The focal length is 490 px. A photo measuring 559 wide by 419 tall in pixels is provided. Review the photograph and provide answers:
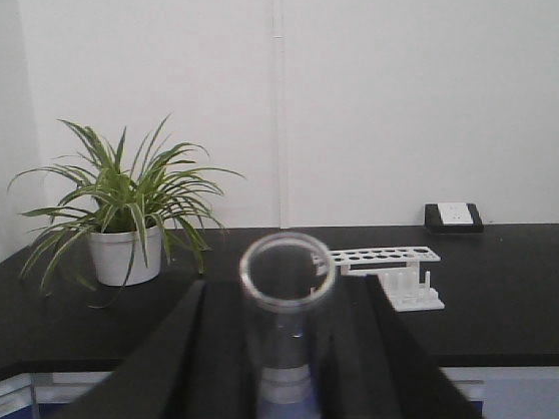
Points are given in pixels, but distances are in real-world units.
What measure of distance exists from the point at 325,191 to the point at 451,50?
0.539 meters

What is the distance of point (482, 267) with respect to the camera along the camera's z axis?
1.175 m

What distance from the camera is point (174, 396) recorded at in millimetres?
77

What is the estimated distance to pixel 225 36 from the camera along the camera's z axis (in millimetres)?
1380

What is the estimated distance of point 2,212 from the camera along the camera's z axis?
128.0 cm

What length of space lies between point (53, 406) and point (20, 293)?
327 millimetres

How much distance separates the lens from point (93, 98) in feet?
4.696

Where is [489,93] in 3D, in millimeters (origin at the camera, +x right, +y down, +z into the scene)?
(604, -333, 1412)

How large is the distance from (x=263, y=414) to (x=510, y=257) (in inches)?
50.41

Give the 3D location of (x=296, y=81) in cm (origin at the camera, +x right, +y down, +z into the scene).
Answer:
(4.7, -36.9, 141.1)

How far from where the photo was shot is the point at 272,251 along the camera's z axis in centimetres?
10.2

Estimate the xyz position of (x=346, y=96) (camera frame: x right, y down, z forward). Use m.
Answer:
(0.193, -0.327, 1.420)

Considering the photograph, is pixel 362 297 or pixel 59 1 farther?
pixel 59 1

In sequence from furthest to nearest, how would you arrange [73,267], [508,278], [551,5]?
[551,5]
[73,267]
[508,278]

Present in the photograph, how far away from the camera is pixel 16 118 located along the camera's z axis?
1.350 metres

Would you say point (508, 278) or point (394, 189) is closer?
point (508, 278)

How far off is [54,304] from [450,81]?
1.164 m

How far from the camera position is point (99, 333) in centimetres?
89.5

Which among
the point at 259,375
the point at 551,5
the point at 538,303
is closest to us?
the point at 259,375

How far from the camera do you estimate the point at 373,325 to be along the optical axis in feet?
0.318

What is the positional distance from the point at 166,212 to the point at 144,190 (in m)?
0.069

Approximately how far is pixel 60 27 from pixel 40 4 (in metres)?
0.079
